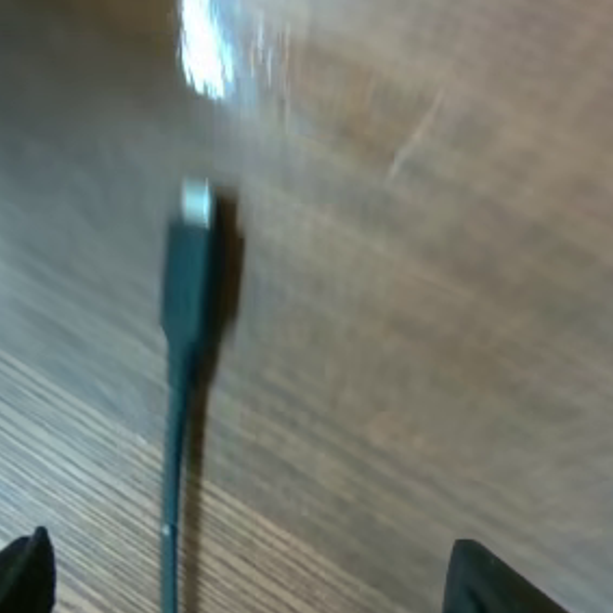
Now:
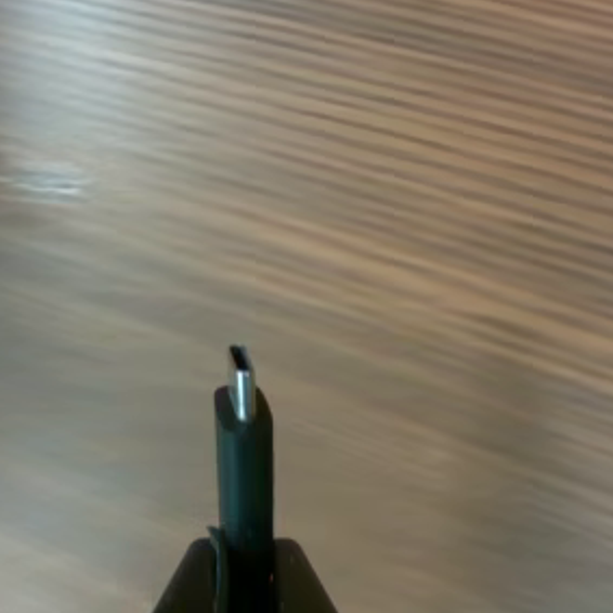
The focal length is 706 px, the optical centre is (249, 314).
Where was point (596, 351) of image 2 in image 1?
out of view
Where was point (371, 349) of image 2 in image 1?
out of view
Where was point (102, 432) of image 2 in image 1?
[421, 427]
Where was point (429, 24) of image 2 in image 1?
out of view
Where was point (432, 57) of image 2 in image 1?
out of view
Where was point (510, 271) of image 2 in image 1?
out of view
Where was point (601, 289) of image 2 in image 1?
out of view
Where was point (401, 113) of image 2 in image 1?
out of view
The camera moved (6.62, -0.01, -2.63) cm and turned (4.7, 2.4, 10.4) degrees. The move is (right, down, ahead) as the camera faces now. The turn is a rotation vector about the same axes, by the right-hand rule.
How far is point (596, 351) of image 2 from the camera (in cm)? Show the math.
Same point in image 1: out of view, so can't triangulate
Depth by eye ≈ 13.3 cm
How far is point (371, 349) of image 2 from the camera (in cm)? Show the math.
Same point in image 1: out of view, so can't triangulate
Depth by eye ≈ 14.4 cm
